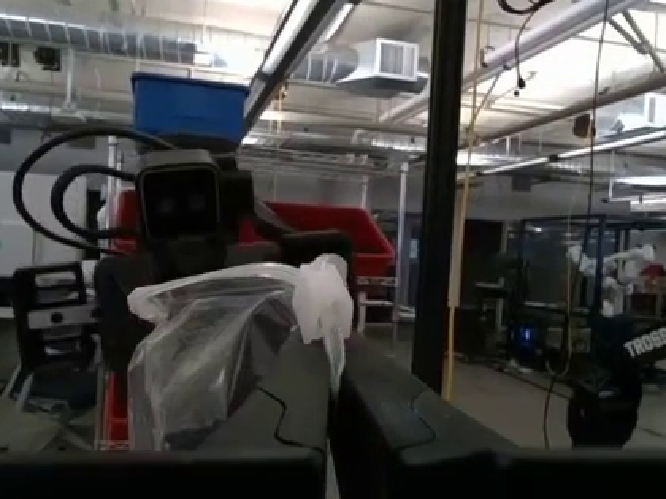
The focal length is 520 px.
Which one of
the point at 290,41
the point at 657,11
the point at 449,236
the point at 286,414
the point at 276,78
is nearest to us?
the point at 286,414

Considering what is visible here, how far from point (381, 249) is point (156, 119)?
1066mm

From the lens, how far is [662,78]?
4.539 meters

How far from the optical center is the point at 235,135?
1986 millimetres

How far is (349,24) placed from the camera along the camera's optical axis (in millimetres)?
4471

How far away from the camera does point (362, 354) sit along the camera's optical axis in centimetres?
8.7

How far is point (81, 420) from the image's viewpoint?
10.451 ft

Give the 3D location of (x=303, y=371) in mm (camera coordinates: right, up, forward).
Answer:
(-5, -19, 79)

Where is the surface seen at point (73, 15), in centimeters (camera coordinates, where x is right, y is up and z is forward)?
(-200.3, 181.5, 379.7)

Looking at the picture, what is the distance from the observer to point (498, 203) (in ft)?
21.088

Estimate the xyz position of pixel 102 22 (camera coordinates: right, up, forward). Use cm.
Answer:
(-180.4, 177.3, 386.5)

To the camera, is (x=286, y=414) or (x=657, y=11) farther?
(x=657, y=11)

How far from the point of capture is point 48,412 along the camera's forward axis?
2947 millimetres

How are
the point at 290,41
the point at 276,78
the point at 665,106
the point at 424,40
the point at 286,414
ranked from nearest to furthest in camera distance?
the point at 286,414
the point at 290,41
the point at 276,78
the point at 424,40
the point at 665,106

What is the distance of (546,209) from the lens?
636.6 cm

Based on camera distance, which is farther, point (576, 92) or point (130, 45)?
point (576, 92)

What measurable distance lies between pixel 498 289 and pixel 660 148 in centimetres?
230.7

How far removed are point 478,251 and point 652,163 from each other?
2.079 m

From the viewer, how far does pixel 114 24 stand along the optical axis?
389.6 centimetres

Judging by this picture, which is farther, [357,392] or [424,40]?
[424,40]

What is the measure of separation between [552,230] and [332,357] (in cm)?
683.5

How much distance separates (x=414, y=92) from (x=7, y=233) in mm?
4129

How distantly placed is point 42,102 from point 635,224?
21.047 feet
